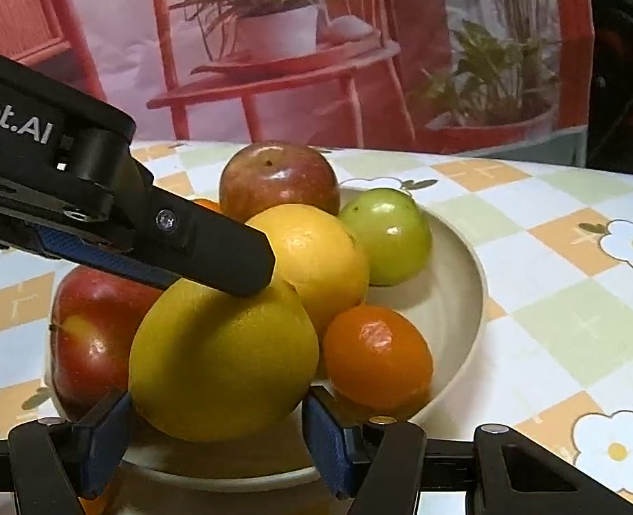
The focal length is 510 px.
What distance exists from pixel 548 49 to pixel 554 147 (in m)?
0.24

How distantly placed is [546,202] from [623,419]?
0.560ft

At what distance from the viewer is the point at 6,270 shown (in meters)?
0.33

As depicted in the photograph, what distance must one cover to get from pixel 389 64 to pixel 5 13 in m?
0.68

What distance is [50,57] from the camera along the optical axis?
2.350 ft

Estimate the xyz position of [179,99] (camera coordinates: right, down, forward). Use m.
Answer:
(-0.228, -0.274, 0.832)

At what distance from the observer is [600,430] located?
16.5cm

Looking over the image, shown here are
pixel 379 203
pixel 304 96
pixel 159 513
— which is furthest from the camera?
pixel 304 96

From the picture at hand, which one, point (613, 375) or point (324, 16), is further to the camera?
point (324, 16)

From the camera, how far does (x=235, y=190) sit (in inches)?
9.77

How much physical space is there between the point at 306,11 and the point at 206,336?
810 mm

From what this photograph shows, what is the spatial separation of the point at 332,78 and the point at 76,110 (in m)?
0.87

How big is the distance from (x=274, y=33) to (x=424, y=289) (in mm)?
712

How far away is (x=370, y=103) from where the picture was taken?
3.064ft

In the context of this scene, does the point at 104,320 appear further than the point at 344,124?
No

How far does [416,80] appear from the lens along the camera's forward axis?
3.075ft

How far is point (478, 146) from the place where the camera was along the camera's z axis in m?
1.05

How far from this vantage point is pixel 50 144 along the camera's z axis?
0.238 ft

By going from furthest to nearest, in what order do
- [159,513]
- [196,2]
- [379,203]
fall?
[196,2] > [379,203] > [159,513]

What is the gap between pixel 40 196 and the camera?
75mm

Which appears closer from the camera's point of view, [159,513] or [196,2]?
[159,513]

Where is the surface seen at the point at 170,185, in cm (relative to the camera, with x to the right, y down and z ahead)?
(-11.9, -6.0, 40.9)

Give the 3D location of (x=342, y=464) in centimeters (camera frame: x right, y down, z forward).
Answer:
(0.6, 4.1, 9.7)
